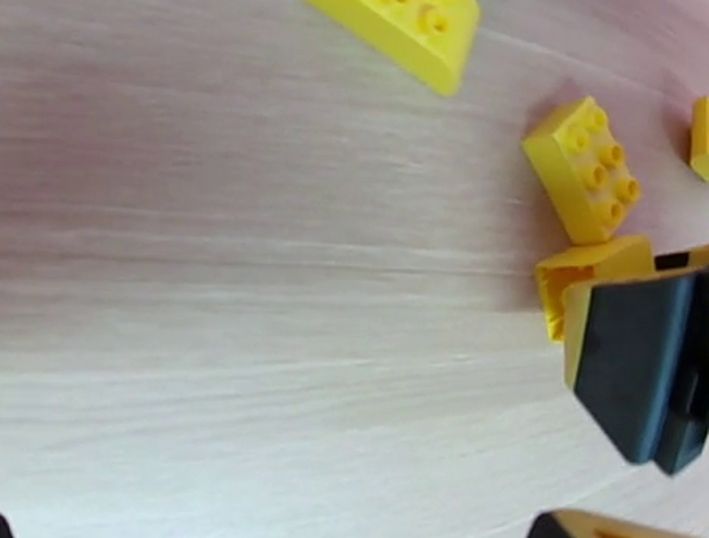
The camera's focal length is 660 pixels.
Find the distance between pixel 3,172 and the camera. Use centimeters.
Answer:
15.5
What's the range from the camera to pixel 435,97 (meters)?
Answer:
0.225
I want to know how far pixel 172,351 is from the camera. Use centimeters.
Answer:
17.8
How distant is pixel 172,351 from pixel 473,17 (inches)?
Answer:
5.9
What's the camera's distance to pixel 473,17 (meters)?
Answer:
0.216
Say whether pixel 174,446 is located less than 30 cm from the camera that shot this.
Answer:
yes
